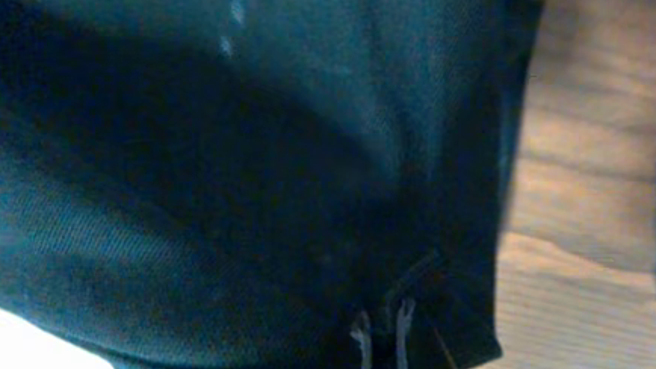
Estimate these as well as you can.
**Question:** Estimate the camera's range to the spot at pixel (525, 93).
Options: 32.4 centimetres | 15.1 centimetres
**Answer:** 15.1 centimetres

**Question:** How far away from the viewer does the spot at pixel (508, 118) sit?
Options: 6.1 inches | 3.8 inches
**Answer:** 6.1 inches

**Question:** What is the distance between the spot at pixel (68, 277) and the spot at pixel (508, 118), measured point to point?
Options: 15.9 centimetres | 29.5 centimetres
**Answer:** 15.9 centimetres

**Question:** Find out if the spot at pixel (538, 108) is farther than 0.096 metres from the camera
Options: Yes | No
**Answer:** Yes

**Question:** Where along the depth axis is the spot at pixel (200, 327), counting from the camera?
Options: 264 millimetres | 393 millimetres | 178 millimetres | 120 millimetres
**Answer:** 178 millimetres

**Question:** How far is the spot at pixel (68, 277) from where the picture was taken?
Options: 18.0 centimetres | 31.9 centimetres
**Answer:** 18.0 centimetres

